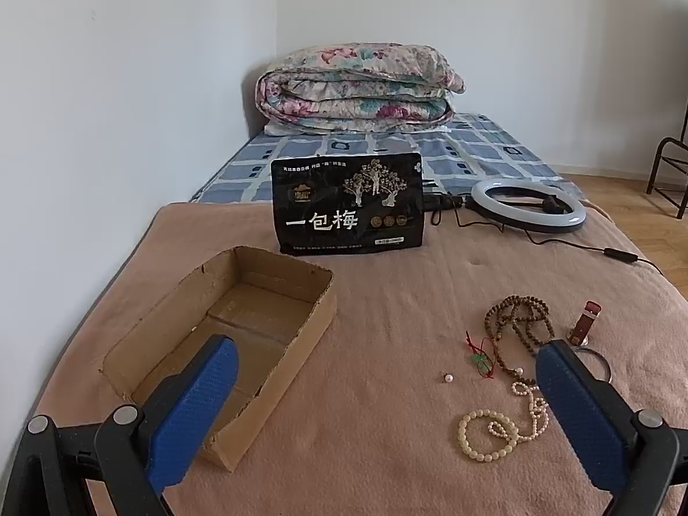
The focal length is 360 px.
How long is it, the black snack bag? 23.3 centimeters
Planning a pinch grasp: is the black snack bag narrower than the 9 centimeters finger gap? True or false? false
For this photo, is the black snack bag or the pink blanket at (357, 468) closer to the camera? the pink blanket
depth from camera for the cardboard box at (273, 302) 45.4 centimeters
